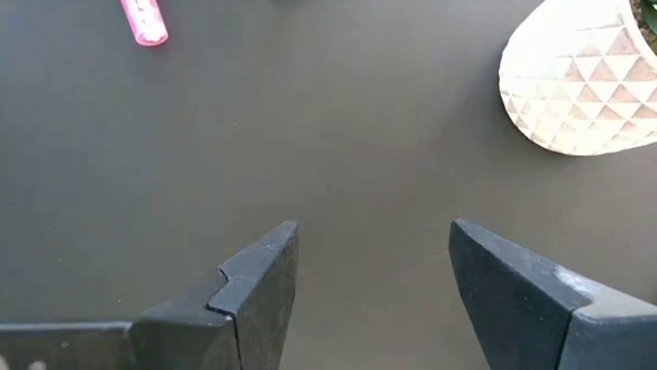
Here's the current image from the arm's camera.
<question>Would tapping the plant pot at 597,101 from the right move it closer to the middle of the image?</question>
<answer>yes</answer>
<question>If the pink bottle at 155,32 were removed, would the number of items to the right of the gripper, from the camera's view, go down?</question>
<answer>no</answer>
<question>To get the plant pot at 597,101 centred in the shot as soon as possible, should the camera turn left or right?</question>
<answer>right</answer>
